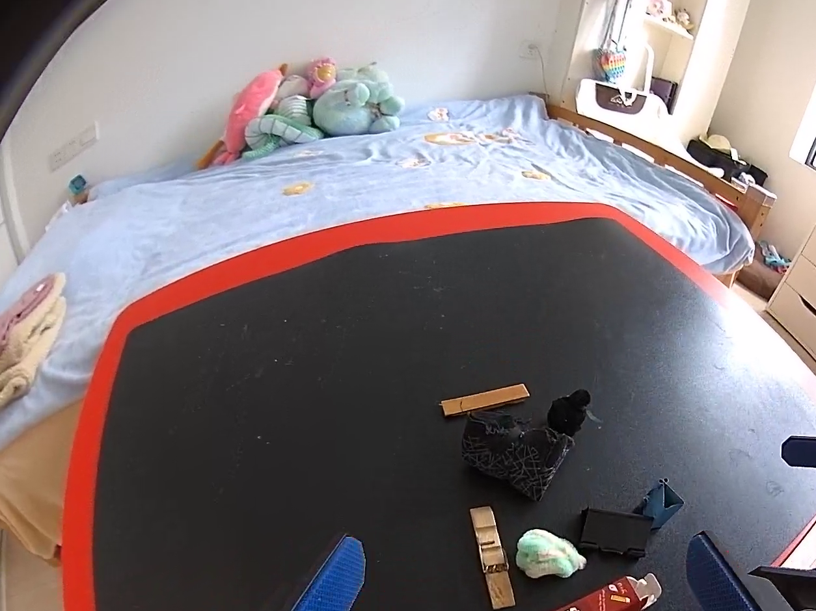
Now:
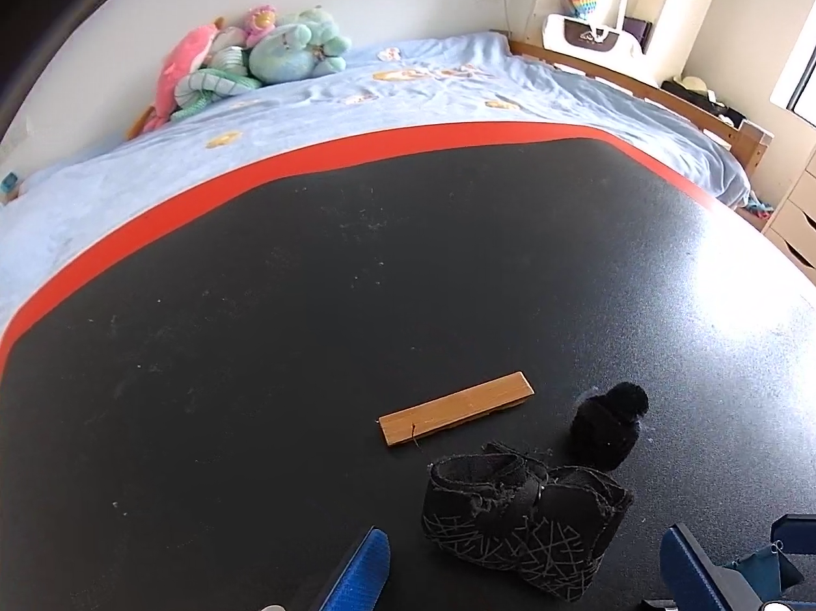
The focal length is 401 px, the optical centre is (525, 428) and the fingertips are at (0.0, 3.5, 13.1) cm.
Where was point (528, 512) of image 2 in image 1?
[514, 442]
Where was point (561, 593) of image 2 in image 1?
[530, 491]
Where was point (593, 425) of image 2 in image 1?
[558, 411]
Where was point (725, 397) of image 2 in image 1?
[662, 407]
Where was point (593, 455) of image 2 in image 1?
[559, 428]
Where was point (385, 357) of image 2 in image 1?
[444, 371]
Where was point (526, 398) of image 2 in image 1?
[524, 398]
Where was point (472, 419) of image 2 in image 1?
[493, 407]
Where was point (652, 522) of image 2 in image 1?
[595, 470]
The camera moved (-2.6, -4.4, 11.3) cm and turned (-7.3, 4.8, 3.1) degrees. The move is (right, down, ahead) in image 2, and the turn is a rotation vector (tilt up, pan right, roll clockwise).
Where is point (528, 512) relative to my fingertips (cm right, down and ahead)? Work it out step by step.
Match in image 1: (514, 442)
Lens distortion: small
With the camera's turn undone = (514, 442) rotated by (7.3, -4.8, -3.1) degrees = (479, 392)
Parallax in y = 392 − 512 = -120 px
Pixels from centre = 392 − 428 = -36 px
Depth = (focal length × move down − pixels from centre × move ahead) ÷ parallax = (401 × (-4.4) − (-36) × 11.3) ÷ (-120) = (-1764.4 − (-406.8)) ÷ (-120) = -1357.6 ÷ (-120) = 11.3 cm
Right of the camera = (x − centre x) × depth ÷ focal length = (528 − 525) × 11.3 ÷ 401 = 0.1 cm
Down from the camera = (y − centre y) × depth ÷ focal length = (512 − 428) × 11.3 ÷ 401 = 2.4 cm
From the fingertips = (right, down, depth) − fingertips = (0.1, 2.4, 11.3) − (0.0, 3.5, 13.1) = (0.1, -1.1, -1.8) cm
Between the fingers? maybe
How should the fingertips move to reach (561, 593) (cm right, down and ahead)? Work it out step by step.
Match in image 1: (530, 491)
Lens distortion: small
With the camera's turn undone = (530, 491) rotated by (7.3, -4.8, -3.1) degrees = (498, 440)
Parallax in y = 440 − 593 = -153 px
Pixels from centre = 440 − 428 = 12 px
Depth = (focal length × move down − pixels from centre × move ahead) ÷ parallax = (401 × (-4.4) − 12 × 11.3) ÷ (-153) = (-1764.4 − 135.6) ÷ (-153) = -1900 ÷ (-153) = 12.4 cm
Right of the camera ≈ 1.2 cm
Down from the camera ≈ 5.4 cm
From the fingertips = (right, down, depth) − fingertips = (1.2, 5.4, 12.4) − (0.0, 3.5, 13.1) = (1.2, 1.9, -0.7) cm
Between the fingers? maybe
